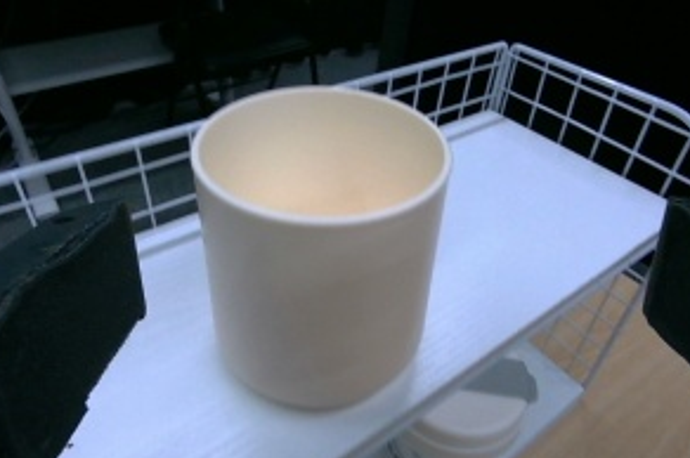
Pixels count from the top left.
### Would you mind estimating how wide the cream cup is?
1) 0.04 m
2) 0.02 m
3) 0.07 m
3

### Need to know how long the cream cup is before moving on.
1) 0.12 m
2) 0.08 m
1

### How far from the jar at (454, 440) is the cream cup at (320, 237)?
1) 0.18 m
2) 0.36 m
1

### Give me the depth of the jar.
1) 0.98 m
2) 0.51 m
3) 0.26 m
3

